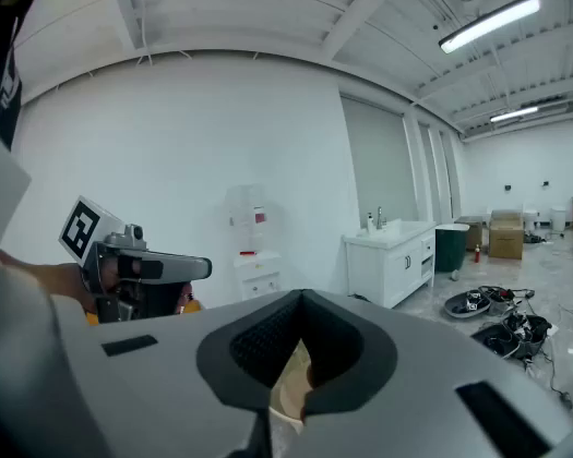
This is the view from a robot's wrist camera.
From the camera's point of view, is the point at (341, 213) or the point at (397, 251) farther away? The point at (341, 213)
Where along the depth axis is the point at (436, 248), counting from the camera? Around 1.68 m
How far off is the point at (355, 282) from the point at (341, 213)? Around 0.72 m
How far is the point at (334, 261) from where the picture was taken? Around 1.59 m
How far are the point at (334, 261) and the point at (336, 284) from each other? Around 0.25 m
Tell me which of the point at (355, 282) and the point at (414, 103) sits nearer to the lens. The point at (355, 282)
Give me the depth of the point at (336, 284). Around 1.62 m
